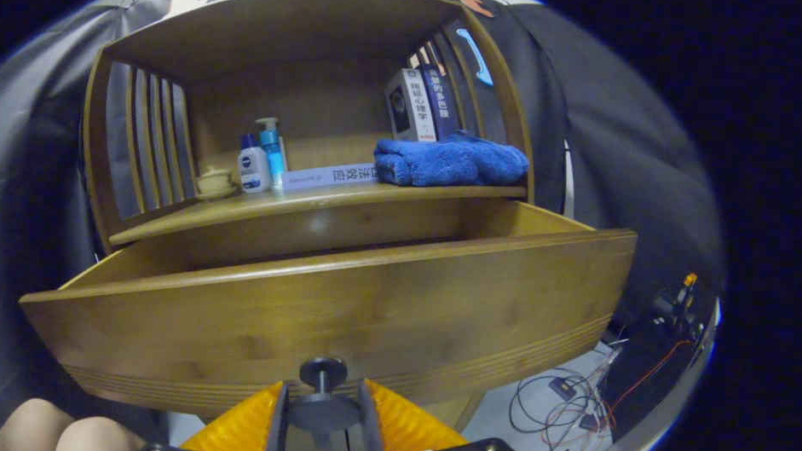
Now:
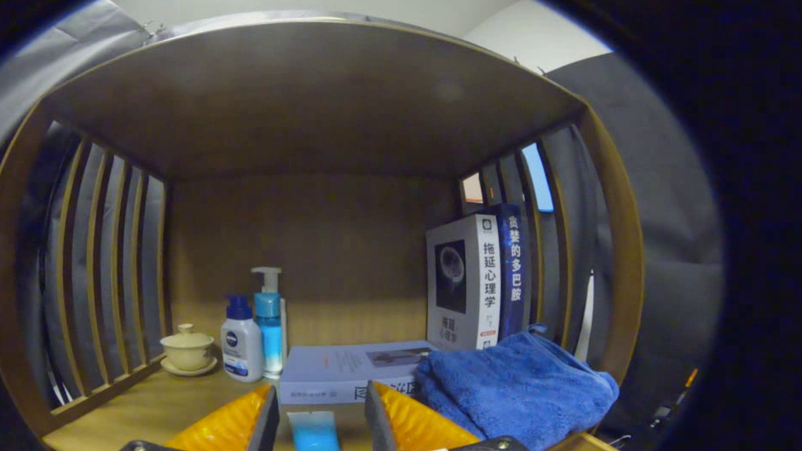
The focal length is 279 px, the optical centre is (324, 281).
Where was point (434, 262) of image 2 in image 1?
[390, 105]
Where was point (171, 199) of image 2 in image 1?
[189, 96]
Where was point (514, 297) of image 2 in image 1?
[443, 115]
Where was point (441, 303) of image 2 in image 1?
[399, 129]
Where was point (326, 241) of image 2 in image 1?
[309, 101]
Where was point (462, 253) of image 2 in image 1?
[401, 93]
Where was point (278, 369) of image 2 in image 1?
[281, 182]
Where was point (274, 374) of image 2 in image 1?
[279, 186]
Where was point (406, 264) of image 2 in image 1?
[371, 112]
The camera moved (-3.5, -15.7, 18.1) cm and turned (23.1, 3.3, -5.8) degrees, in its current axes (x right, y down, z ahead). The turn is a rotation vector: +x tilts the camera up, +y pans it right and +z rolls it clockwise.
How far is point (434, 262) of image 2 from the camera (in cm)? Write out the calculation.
Match in image 1: (390, 105)
Lens distortion: too large to triangulate
Depth ≈ 42.3 cm
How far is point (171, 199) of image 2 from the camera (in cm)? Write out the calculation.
Match in image 1: (189, 96)
Lens distortion: too large to triangulate
Depth ≈ 43.6 cm
